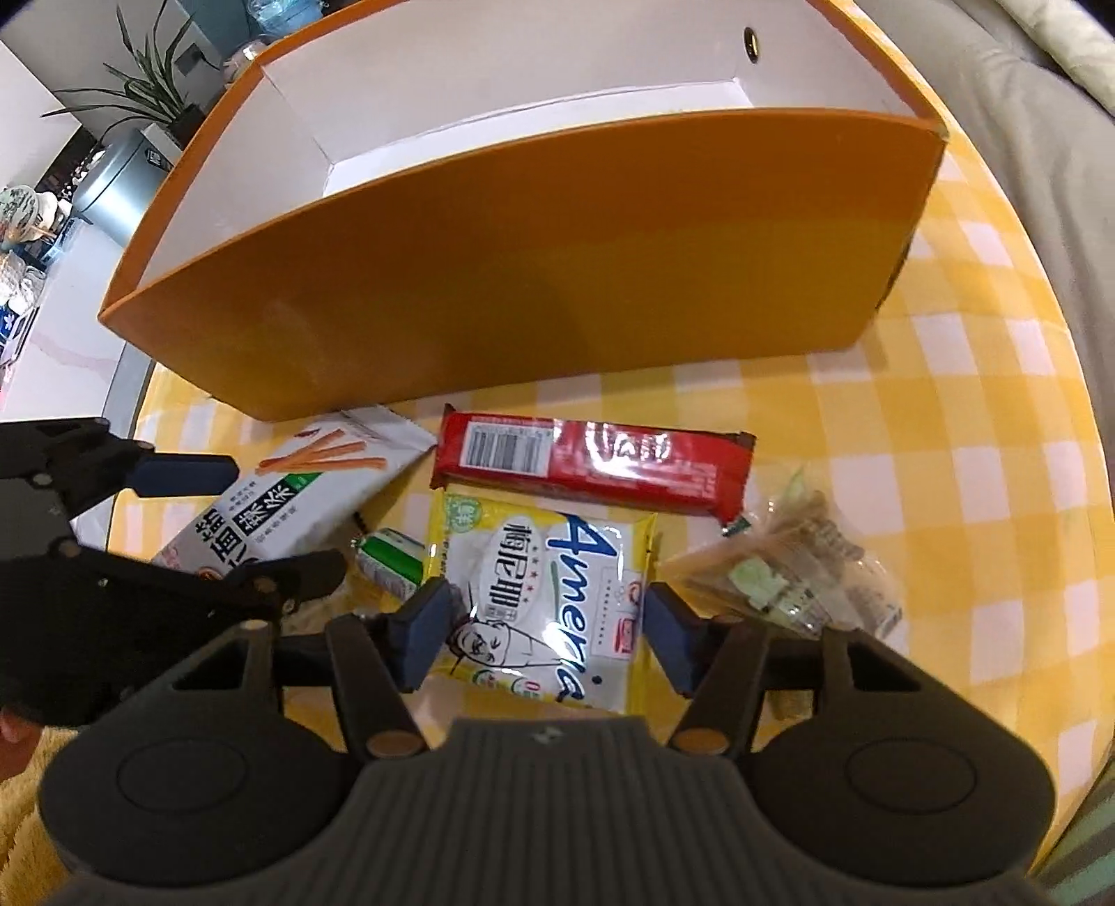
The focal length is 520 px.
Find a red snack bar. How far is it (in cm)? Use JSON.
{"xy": [695, 473], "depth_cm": 17.1}
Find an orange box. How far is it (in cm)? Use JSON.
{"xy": [427, 196], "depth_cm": 11.5}
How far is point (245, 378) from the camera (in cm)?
19.4
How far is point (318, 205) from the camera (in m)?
0.113
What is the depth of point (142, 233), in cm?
15.9
